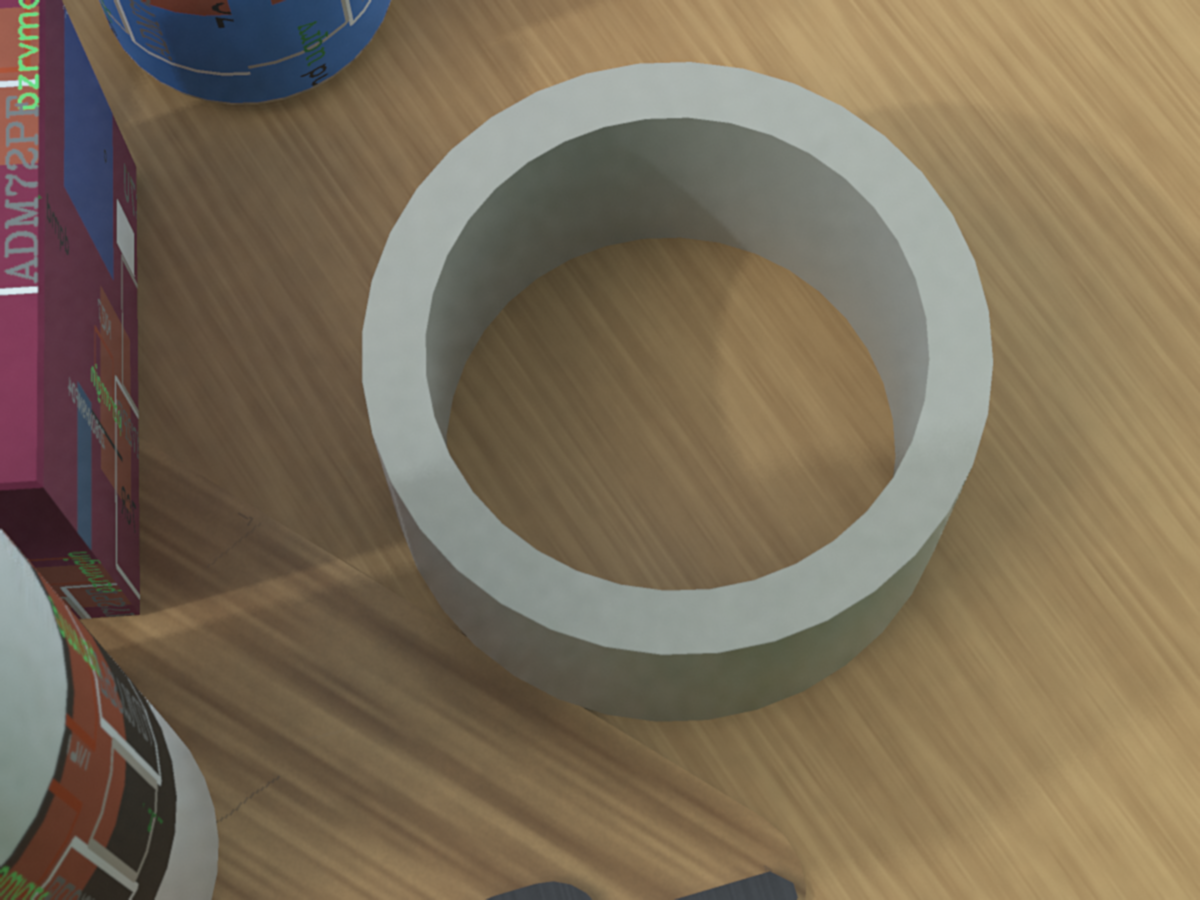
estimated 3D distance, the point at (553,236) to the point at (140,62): 8.1 centimeters
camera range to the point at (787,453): 41.9 centimeters
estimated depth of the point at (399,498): 36.9 centimeters
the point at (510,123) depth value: 38.5 centimeters
